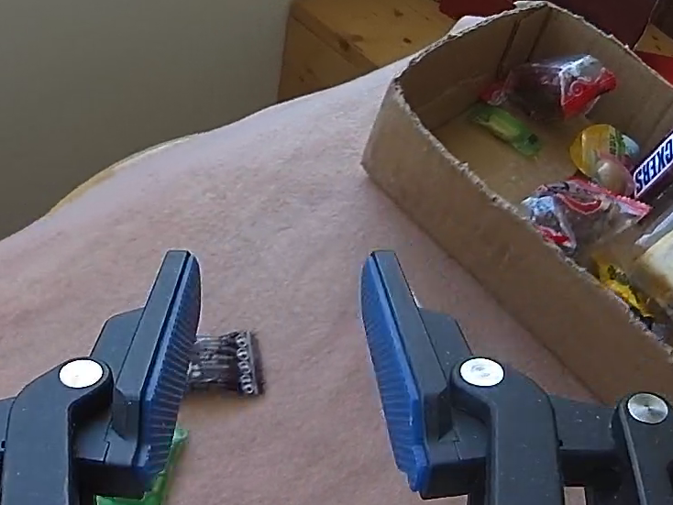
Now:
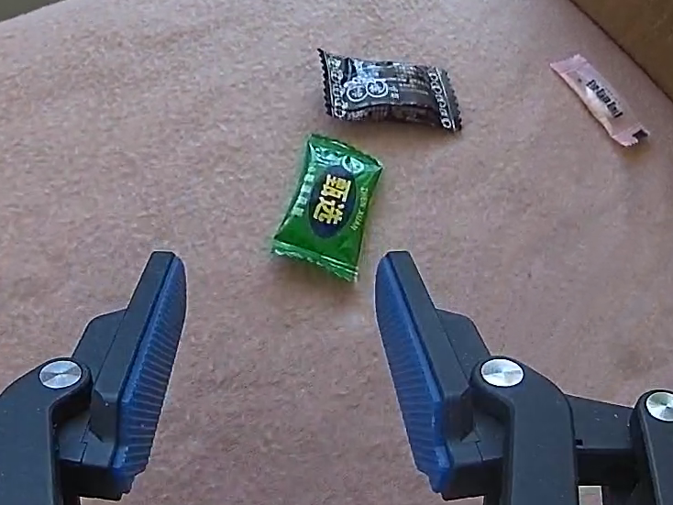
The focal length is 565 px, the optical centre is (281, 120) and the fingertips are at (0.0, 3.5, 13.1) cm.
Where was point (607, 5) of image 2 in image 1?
[443, 230]
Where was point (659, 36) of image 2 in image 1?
[492, 263]
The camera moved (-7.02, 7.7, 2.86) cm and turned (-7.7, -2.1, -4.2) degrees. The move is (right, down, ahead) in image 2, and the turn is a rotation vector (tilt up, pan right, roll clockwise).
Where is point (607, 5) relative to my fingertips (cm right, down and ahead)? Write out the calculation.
In image 1: (443, 230)
Lens distortion: too large to triangulate
Depth ≈ 23.0 cm
Right of the camera ≈ 15.4 cm
Down from the camera ≈ -5.4 cm
From the fingertips = (right, down, depth) − fingertips = (15.4, -5.4, 23.0) − (0.0, 3.5, 13.1) = (15.4, -8.9, 9.9) cm
Between the fingers? no
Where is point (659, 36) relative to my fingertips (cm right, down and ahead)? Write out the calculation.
In image 1: (492, 263)
Lens distortion: too large to triangulate
Depth ≈ 20.9 cm
Right of the camera ≈ 16.9 cm
Down from the camera ≈ -3.8 cm
From the fingertips = (right, down, depth) − fingertips = (16.9, -3.8, 20.9) − (0.0, 3.5, 13.1) = (16.9, -7.3, 7.8) cm
Between the fingers? no
